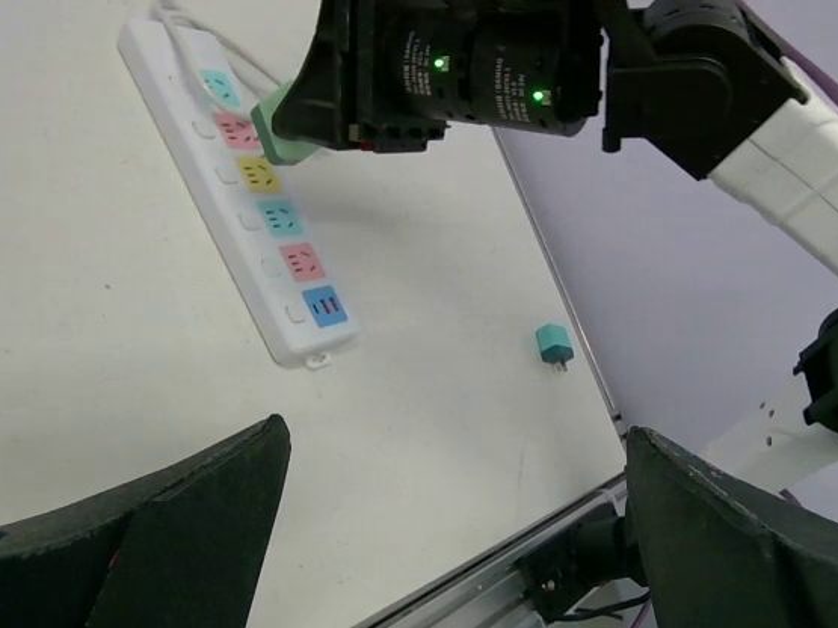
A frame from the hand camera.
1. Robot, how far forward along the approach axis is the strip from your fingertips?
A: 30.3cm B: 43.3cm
A: 30.3cm
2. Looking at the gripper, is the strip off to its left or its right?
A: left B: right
A: left
